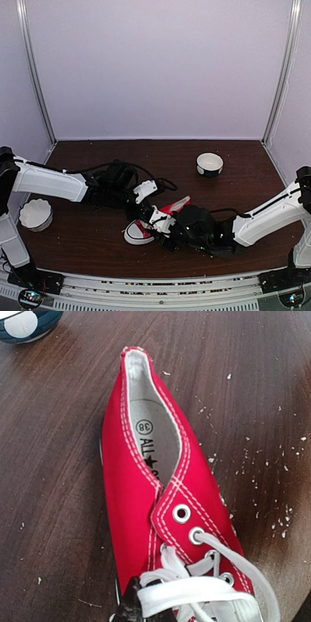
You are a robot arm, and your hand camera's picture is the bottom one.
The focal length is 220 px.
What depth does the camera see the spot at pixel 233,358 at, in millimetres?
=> 227 mm
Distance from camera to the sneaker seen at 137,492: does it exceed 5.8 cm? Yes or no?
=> Yes
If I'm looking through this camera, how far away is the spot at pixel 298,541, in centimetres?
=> 15.6 cm
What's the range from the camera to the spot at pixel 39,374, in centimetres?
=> 20.9 cm
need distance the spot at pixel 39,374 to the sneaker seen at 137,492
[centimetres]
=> 19.6 cm
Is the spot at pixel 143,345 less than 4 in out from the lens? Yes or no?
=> No
